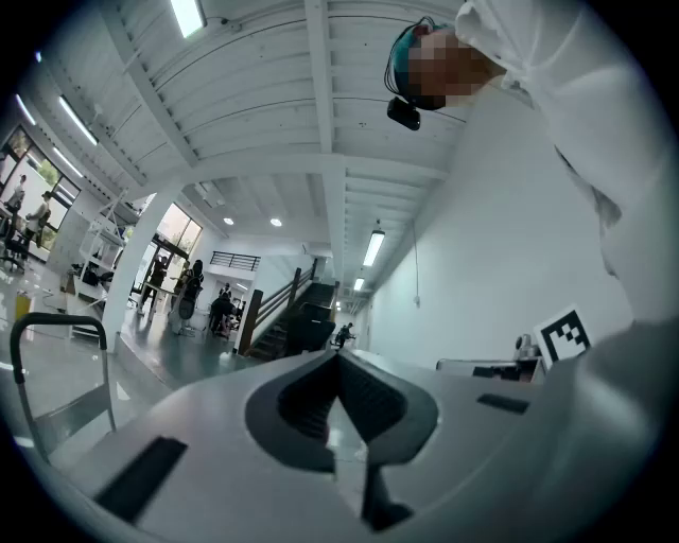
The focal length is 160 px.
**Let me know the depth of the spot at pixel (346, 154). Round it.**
roughly 5 feet

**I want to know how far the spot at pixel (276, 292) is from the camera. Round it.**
roughly 12 feet

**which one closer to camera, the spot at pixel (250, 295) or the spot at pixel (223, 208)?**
the spot at pixel (250, 295)

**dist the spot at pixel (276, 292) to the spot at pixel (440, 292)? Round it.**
roughly 11 feet

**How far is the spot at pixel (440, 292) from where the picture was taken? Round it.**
roughly 4 feet

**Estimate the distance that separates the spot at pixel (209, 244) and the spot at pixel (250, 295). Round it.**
roughly 16 feet

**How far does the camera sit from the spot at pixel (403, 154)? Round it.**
roughly 4 feet

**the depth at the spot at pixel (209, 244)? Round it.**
roughly 18 feet

